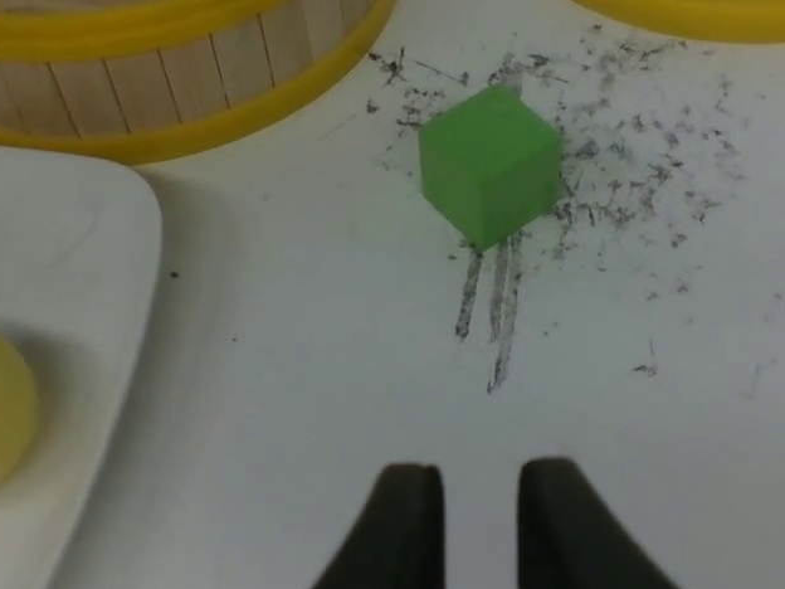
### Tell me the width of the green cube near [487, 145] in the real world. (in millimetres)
50

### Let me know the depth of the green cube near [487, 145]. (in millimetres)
366

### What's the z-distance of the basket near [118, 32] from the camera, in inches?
14.5

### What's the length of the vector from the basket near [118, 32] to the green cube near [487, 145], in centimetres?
12.4

